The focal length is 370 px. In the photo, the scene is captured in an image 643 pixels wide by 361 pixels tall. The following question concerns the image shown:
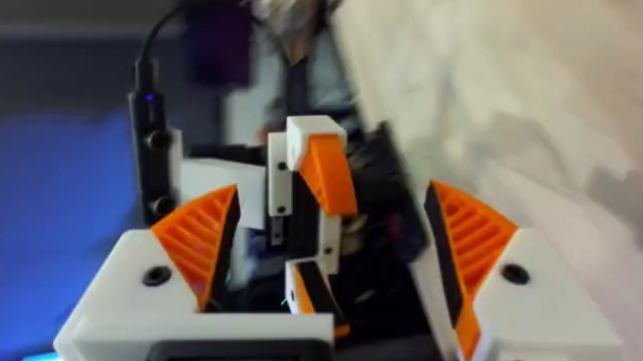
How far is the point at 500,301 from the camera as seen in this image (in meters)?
0.103

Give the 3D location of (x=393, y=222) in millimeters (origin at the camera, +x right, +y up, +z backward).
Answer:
(99, -58, -515)

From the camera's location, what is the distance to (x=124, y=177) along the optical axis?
2.470 m

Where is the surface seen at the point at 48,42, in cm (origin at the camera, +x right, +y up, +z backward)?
(-197.6, 100.3, -270.0)

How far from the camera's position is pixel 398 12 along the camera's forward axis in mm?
480

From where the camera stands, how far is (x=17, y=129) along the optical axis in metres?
2.471

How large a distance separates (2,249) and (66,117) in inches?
36.09

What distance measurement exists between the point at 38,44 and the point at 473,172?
334.5 centimetres

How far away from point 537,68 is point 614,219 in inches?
4.65

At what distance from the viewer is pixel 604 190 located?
9.13 inches

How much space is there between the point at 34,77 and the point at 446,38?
3.133 meters

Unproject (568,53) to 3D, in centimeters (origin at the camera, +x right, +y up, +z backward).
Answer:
(16.6, 8.6, -24.7)

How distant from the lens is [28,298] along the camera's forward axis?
2113mm

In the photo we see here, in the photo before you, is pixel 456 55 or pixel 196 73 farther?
pixel 196 73

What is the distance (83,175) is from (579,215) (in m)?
2.778

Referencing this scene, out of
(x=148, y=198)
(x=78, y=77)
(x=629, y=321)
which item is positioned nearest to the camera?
(x=629, y=321)

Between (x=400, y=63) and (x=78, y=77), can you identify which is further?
(x=78, y=77)

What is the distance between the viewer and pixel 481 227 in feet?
0.457

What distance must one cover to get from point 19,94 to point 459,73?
3.134m

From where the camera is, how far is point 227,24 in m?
1.779

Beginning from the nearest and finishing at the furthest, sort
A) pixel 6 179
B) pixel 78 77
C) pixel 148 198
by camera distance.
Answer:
pixel 148 198 < pixel 6 179 < pixel 78 77

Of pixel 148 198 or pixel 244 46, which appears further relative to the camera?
pixel 244 46

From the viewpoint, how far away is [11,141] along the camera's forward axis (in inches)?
95.84
